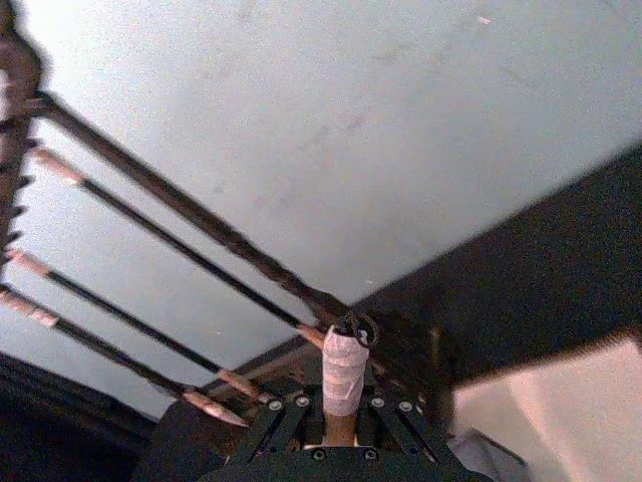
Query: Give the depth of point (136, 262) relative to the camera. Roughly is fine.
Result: About 22 in
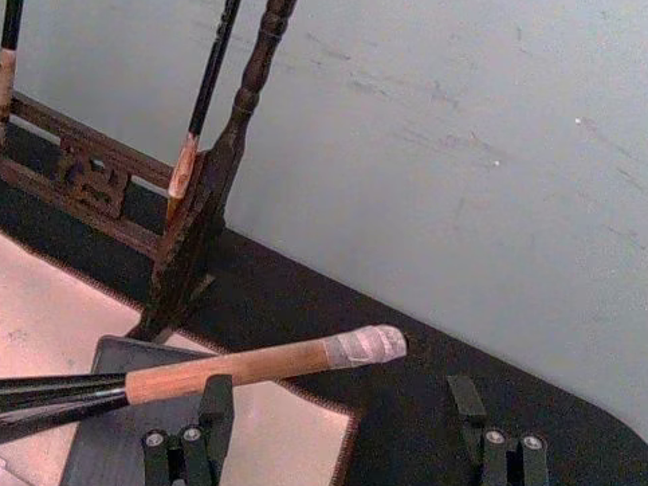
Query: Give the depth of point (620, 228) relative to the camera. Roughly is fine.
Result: About 16 in
